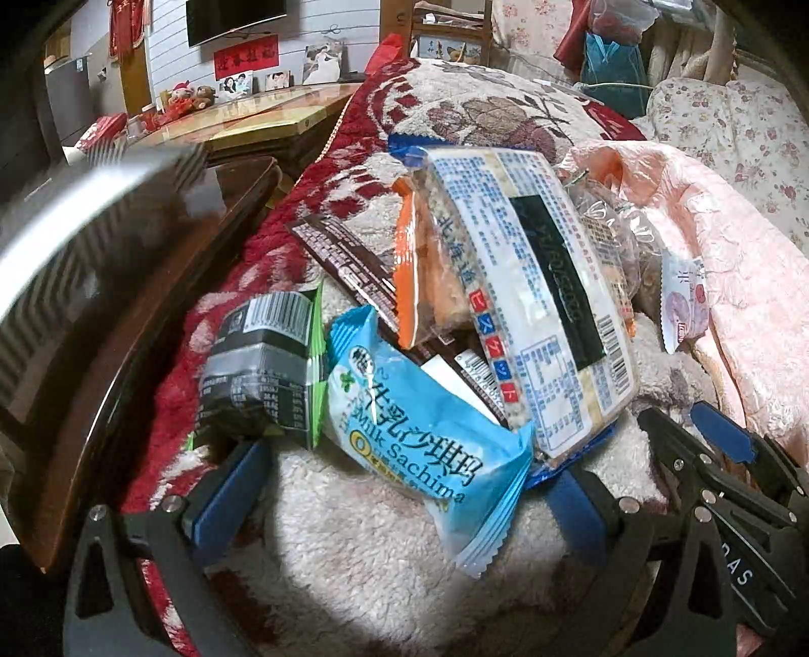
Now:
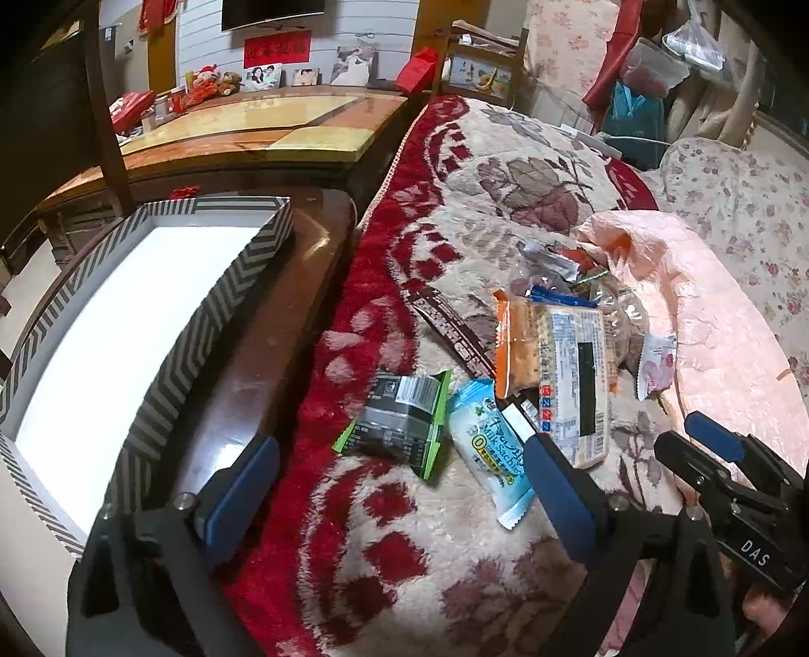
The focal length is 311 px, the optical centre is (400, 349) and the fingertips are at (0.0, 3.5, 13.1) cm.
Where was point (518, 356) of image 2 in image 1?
[436, 271]
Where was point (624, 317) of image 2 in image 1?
[627, 230]
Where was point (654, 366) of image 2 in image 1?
[682, 299]
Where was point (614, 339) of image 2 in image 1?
[617, 254]
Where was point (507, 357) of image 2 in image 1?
[413, 274]
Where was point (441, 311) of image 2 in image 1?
[326, 233]
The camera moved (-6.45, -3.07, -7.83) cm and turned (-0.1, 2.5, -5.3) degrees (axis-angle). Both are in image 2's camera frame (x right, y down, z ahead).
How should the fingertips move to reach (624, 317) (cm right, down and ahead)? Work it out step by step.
In image 1: (627, 230)
Lens distortion: too large to triangulate
Estimated depth ≈ 22.3 cm
Right of the camera ≈ 19.9 cm
Down from the camera ≈ -2.8 cm
From the fingertips = (right, down, depth) - fingertips = (19.9, -2.8, 22.3) - (0.0, 3.5, 13.1) = (19.9, -6.3, 9.2) cm
Between the fingers? no
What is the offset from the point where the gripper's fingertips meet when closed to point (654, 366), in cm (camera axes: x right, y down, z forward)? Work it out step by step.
In image 1: (682, 299)
Lens distortion: too large to triangulate
Estimated depth ≈ 21.4 cm
Right of the camera ≈ 23.3 cm
Down from the camera ≈ 1.6 cm
From the fingertips = (right, down, depth) - fingertips = (23.3, 1.6, 21.4) - (0.0, 3.5, 13.1) = (23.3, -1.9, 8.3) cm
Between the fingers? no
